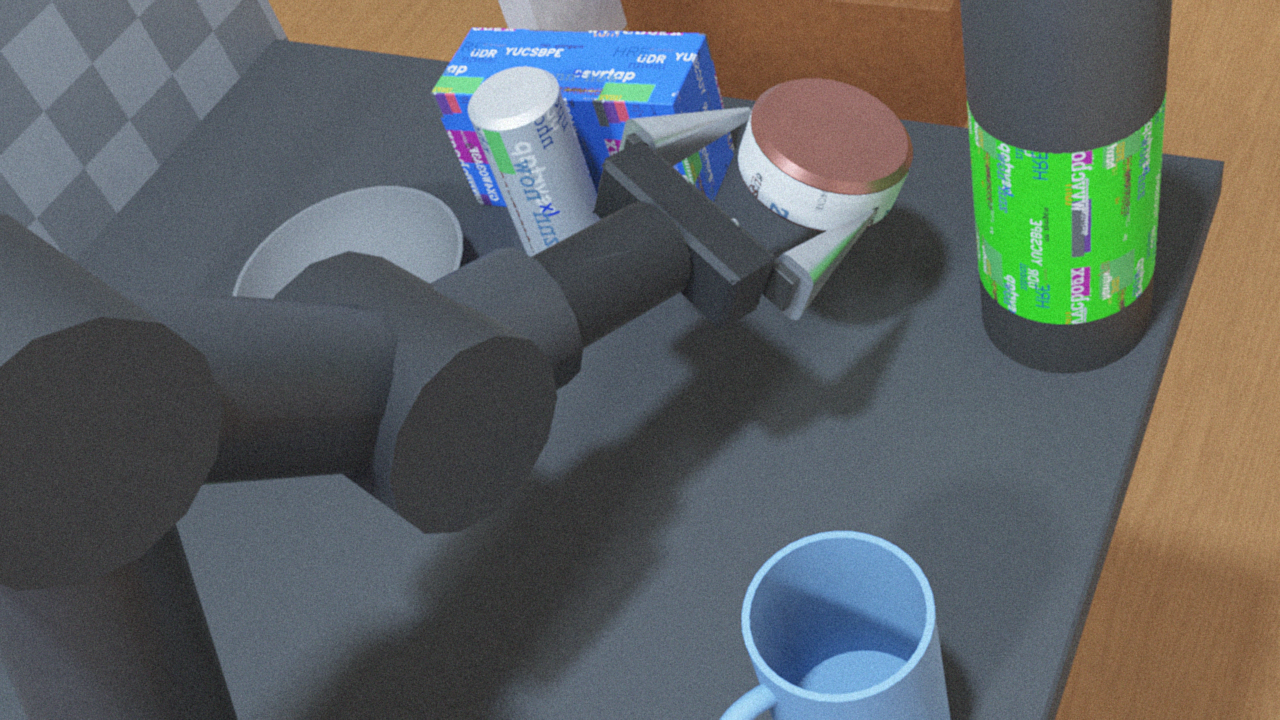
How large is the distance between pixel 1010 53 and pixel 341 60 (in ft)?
2.09

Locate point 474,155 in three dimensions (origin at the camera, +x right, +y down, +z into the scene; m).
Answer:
(-0.106, -0.131, 0.881)

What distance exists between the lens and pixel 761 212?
85.3cm

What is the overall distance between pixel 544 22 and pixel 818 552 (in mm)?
1871

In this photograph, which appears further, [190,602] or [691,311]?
[691,311]

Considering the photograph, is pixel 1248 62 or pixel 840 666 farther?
pixel 1248 62

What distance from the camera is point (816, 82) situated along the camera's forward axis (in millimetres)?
713

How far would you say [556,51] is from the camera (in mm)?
846

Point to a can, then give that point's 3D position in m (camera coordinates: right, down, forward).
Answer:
(824, 153), at (0.091, -0.102, 0.679)

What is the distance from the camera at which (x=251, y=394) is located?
1.491ft

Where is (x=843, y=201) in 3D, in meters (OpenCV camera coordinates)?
(0.100, -0.078, 0.673)

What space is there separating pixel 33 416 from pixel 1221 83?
2.08m

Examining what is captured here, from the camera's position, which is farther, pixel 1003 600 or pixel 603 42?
pixel 603 42

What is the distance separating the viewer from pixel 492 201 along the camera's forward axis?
2.993 ft

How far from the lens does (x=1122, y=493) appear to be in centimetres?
68.5

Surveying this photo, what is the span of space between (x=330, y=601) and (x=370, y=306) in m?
0.26

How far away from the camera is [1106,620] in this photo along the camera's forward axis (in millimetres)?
1589

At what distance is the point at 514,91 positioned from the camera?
0.77 meters
